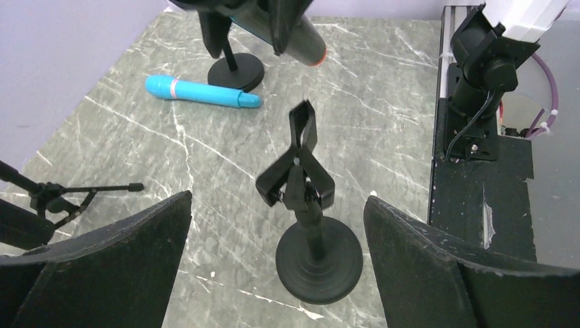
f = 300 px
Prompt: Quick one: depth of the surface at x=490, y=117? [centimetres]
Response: 43.8 cm.

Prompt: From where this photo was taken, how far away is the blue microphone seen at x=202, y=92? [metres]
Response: 0.546 m.

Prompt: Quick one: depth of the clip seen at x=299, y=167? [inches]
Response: 7.7 in.

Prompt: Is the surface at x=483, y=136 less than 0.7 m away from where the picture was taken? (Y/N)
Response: Y.

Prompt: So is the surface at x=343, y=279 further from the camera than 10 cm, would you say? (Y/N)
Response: Y.

